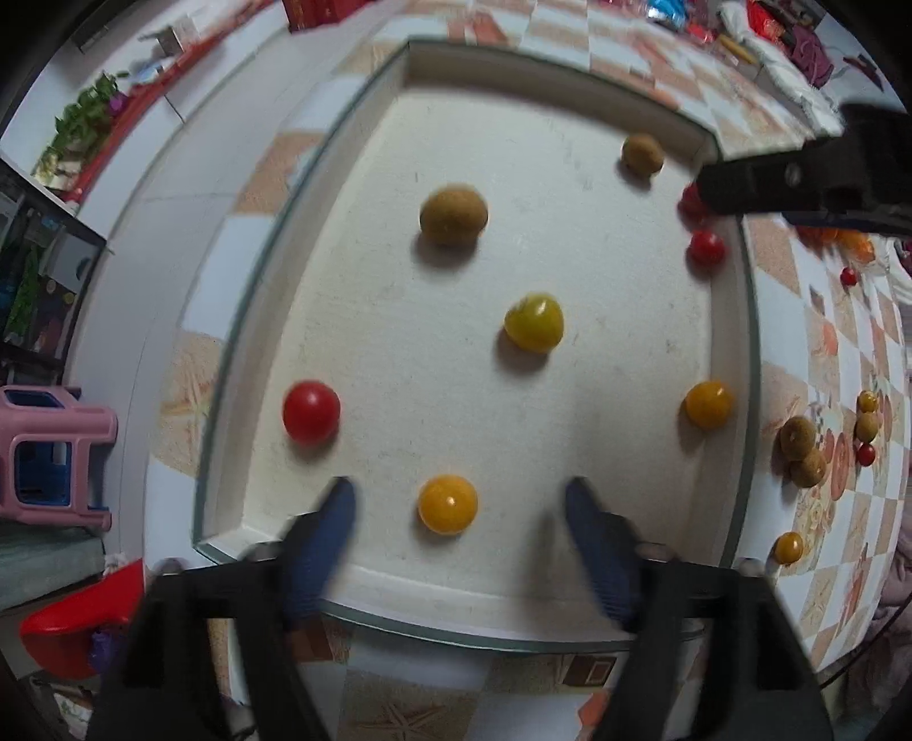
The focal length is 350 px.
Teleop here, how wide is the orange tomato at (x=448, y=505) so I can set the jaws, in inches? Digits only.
0.8
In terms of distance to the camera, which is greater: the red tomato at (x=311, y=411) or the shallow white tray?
shallow white tray
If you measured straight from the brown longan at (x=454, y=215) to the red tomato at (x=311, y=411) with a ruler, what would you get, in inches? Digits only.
3.5
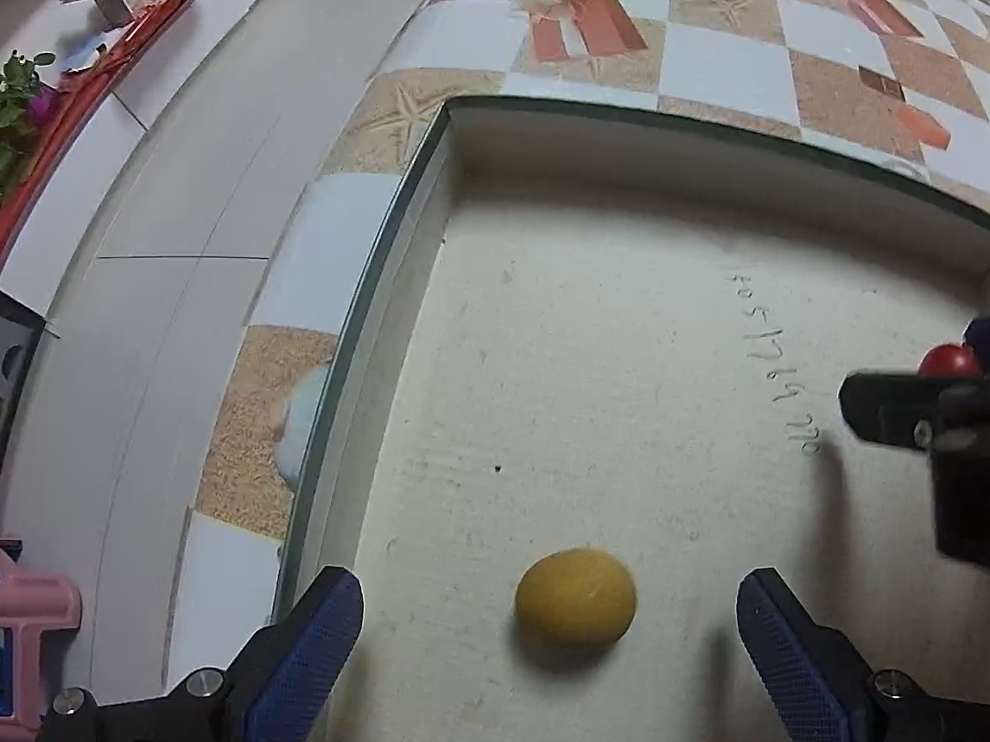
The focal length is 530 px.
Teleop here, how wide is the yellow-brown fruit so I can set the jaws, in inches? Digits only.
1.1
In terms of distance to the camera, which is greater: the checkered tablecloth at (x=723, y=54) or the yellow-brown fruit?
checkered tablecloth
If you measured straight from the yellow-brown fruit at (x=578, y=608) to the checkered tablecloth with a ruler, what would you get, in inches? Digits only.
9.4
